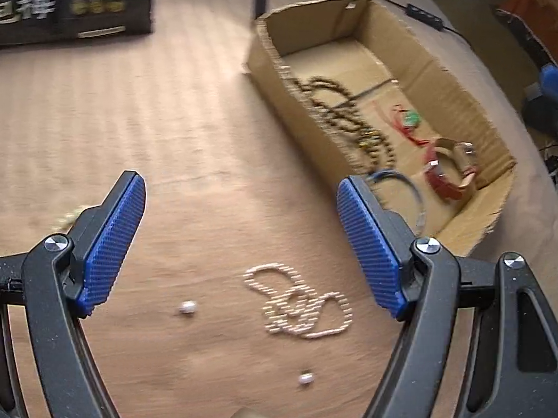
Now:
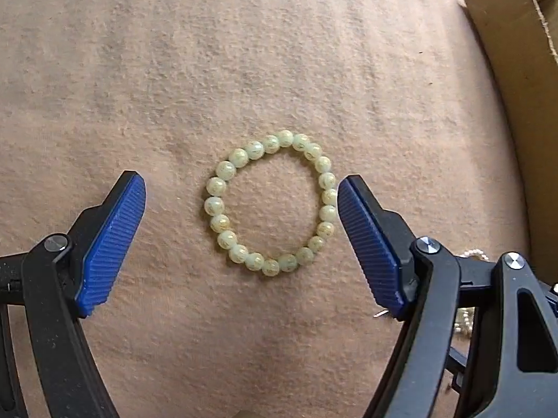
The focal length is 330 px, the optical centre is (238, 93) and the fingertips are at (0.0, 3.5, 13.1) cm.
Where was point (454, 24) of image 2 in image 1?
[233, 93]
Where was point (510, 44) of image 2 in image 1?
[275, 93]
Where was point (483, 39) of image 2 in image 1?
[266, 94]
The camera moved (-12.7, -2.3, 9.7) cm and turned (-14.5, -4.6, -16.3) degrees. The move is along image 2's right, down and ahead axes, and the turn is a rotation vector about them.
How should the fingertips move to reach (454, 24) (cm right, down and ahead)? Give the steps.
In image 1: (233, 93)
Lens distortion: too large to triangulate
Depth by eye ≈ 19.8 cm
Right of the camera ≈ 15.7 cm
Down from the camera ≈ -5.0 cm
From the fingertips = (right, down, depth) - fingertips = (15.7, -5.0, 19.8) - (0.0, 3.5, 13.1) = (15.7, -8.5, 6.7) cm
Is that point where the fingertips would close? no
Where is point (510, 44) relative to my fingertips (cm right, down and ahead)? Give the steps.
In image 1: (275, 93)
Lens distortion: too large to triangulate
Depth by eye ≈ 16.6 cm
Right of the camera ≈ 18.6 cm
Down from the camera ≈ -3.4 cm
From the fingertips = (right, down, depth) - fingertips = (18.6, -3.4, 16.6) - (0.0, 3.5, 13.1) = (18.6, -6.9, 3.5) cm
Is that point where the fingertips would close? no
